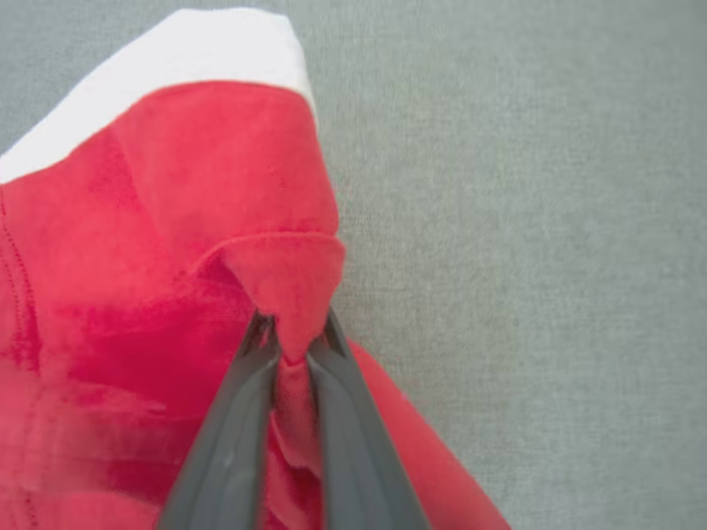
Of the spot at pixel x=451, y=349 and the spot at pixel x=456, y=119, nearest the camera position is the spot at pixel x=451, y=349.
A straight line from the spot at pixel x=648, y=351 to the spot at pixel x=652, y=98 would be 14.6 centimetres long.
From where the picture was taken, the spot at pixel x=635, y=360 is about 17.8 centimetres away.
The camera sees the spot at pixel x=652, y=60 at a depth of 23.3 centimetres.
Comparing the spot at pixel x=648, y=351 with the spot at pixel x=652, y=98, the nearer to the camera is the spot at pixel x=648, y=351.
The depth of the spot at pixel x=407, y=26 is 22.1 centimetres.
